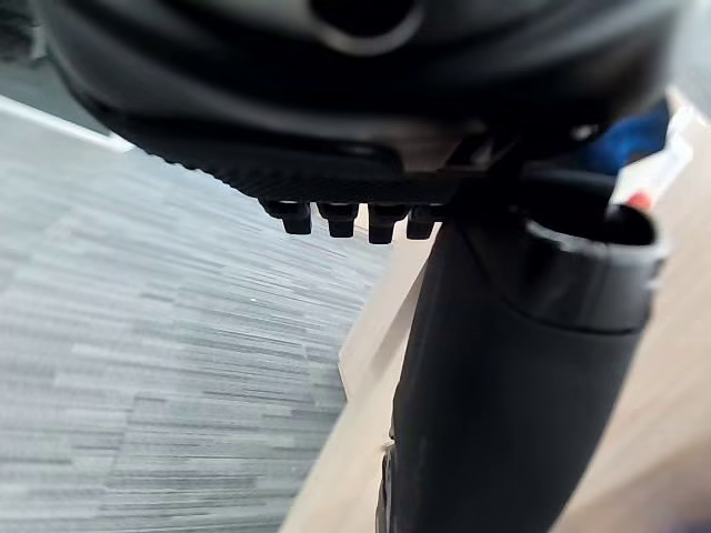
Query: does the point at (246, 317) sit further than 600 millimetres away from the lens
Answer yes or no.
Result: Yes.
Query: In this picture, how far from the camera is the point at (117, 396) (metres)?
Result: 0.847 metres.
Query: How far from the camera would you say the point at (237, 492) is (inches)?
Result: 30.7 inches.
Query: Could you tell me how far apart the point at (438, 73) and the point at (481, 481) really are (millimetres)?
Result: 66 millimetres.
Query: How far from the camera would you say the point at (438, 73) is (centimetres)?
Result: 4.1 centimetres.
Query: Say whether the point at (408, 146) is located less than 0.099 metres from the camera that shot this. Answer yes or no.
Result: Yes.
